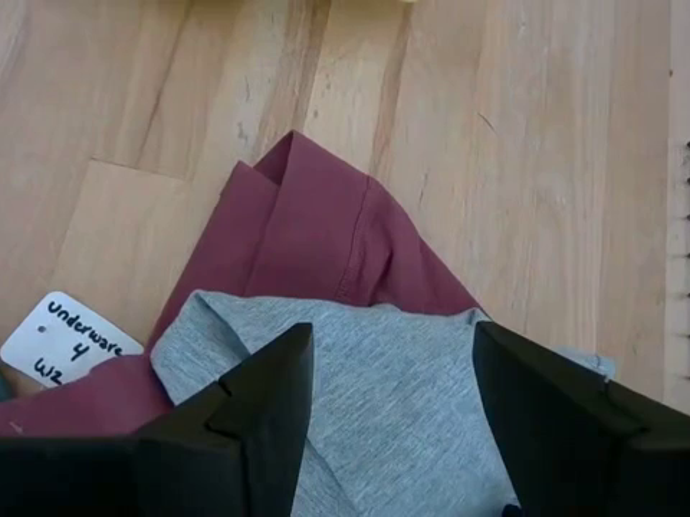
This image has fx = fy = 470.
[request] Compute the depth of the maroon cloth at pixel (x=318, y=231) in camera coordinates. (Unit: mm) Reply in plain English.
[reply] It's roughly 219 mm from the lens.
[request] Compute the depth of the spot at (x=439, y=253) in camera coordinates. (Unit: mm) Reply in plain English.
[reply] It's roughly 251 mm from the lens.
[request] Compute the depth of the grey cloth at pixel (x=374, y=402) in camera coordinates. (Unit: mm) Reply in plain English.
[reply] It's roughly 164 mm from the lens.
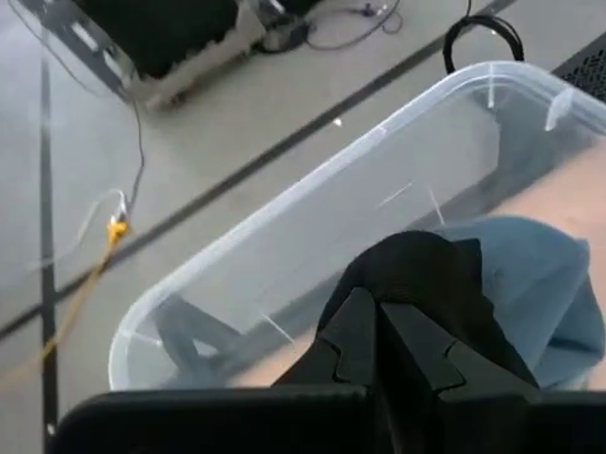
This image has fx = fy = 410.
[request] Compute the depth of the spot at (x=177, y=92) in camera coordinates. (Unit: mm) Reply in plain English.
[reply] It's roughly 2117 mm from the lens.
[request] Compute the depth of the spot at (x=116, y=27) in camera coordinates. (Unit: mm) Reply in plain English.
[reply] It's roughly 1871 mm from the lens.
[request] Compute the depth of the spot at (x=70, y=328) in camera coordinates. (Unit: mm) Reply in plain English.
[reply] It's roughly 1687 mm from the lens.
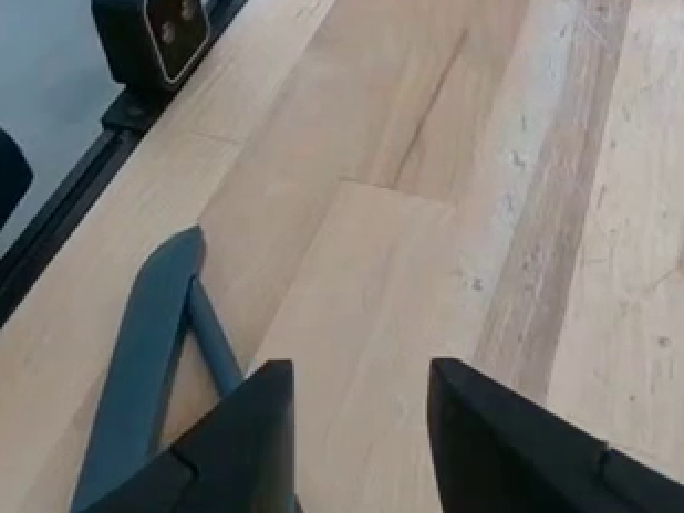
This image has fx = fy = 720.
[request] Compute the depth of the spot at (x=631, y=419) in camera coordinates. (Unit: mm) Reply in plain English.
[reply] It's roughly 229 mm from the lens.
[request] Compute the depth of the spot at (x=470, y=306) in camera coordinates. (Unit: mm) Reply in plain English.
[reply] It's roughly 255 mm from the lens.
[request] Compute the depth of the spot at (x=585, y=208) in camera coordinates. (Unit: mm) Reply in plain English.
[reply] It's roughly 282 mm from the lens.
